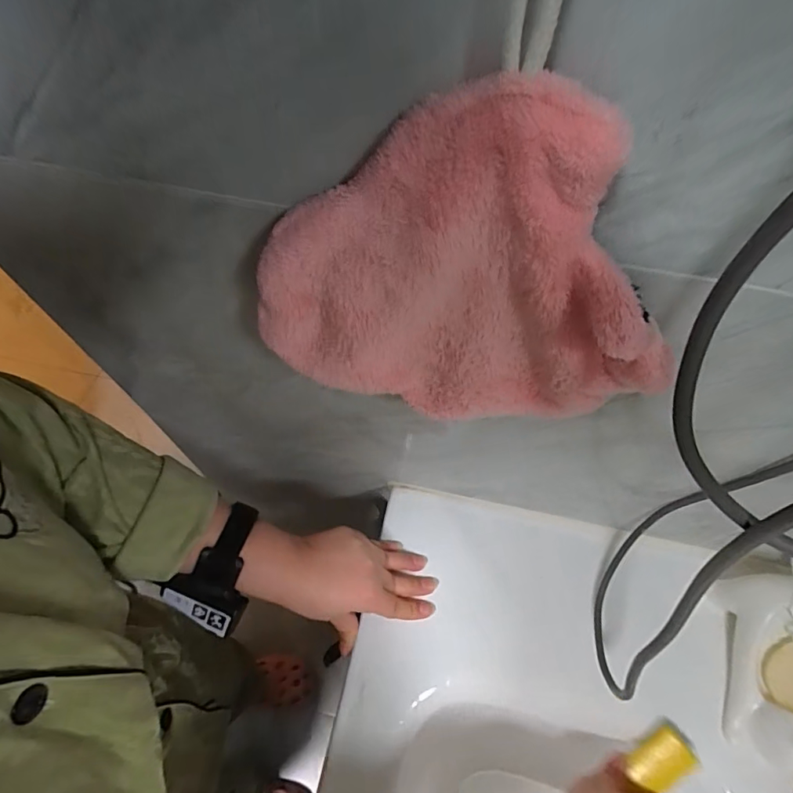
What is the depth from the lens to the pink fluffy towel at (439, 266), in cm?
20.1
